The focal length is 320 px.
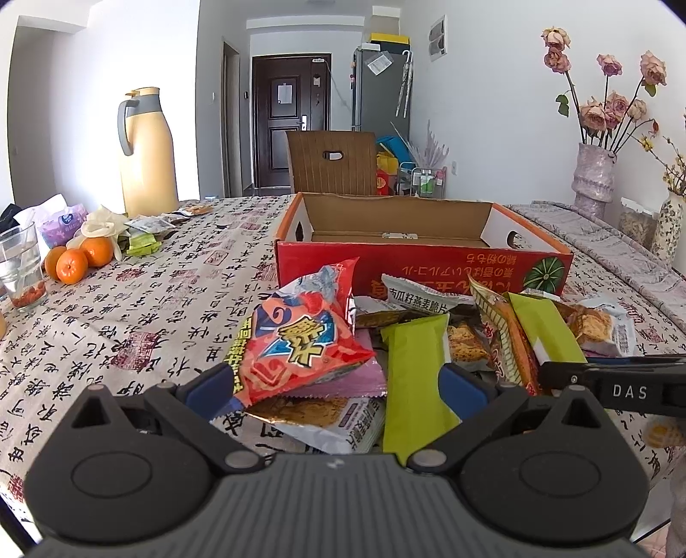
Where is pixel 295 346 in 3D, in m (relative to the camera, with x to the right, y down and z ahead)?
(-0.022, 0.031, 0.166)

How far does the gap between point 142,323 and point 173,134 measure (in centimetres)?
275.8

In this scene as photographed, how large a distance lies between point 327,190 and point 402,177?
1183mm

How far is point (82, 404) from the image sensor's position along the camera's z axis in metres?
0.065

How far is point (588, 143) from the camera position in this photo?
2.034 ft

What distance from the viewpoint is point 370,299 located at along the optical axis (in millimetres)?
269

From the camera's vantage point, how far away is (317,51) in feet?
12.212

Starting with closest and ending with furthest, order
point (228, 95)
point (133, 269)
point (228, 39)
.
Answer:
point (133, 269) → point (228, 39) → point (228, 95)

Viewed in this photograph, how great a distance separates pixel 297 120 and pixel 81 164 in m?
3.074

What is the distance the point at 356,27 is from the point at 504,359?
4.936 metres

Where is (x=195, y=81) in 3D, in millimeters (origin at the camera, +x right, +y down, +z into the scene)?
(-1215, -1756, 2129)

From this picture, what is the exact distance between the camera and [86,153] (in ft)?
7.352

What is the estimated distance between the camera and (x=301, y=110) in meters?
4.211

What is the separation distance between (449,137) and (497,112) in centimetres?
66.8

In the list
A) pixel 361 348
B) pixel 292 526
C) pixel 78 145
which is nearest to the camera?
pixel 292 526

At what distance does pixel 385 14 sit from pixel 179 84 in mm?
2484

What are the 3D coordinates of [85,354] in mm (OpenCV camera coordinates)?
(-236, 63, 227)

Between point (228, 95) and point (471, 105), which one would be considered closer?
point (471, 105)

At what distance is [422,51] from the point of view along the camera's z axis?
2.182 meters

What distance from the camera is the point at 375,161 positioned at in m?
1.297

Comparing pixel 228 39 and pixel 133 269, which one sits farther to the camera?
pixel 228 39

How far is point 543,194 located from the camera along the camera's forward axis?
1.055 metres
